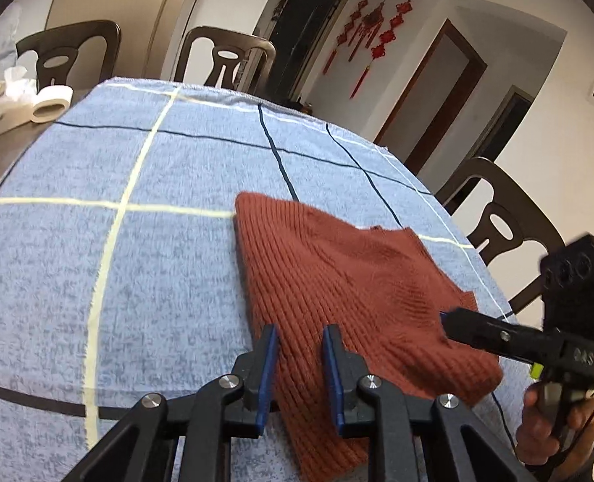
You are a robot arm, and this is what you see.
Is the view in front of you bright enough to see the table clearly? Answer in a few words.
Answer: Yes, it's well lit.
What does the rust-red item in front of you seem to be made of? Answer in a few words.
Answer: Ribbed knit fabric.
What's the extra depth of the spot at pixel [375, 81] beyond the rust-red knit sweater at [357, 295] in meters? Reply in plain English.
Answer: 1.901 metres farther.
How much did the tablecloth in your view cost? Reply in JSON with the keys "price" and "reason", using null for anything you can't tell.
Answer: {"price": null, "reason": "I can't tell the price of the tablecloth from a photo."}
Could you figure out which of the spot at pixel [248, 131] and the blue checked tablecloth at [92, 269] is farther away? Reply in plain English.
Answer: Probably the spot at pixel [248, 131].
